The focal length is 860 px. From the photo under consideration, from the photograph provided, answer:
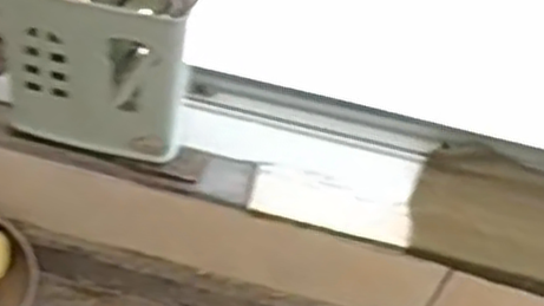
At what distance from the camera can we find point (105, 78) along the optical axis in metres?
0.648

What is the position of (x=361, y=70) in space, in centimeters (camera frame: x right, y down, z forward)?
(7.9, -7.4, 79.3)

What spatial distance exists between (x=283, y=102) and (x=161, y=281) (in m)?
0.198

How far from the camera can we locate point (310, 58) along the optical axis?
2.522ft

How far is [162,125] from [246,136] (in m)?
0.086

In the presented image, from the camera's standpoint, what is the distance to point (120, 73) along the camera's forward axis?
0.668 meters

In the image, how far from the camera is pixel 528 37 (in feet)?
2.660

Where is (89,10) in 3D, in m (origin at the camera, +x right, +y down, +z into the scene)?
(-0.128, -0.101, 0.594)

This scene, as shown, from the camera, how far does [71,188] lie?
2.663 feet

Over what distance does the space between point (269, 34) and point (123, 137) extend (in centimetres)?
15.6

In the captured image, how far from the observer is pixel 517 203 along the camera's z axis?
0.731m

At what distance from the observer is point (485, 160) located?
0.751 meters

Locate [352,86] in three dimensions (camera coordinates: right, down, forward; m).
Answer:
(0.071, -0.060, 0.796)

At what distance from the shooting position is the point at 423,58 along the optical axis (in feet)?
2.647

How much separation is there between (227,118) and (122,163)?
10.0 cm

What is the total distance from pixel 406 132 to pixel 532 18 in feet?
0.522

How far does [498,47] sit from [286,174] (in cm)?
24.2

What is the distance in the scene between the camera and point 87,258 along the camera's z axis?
2.553 ft
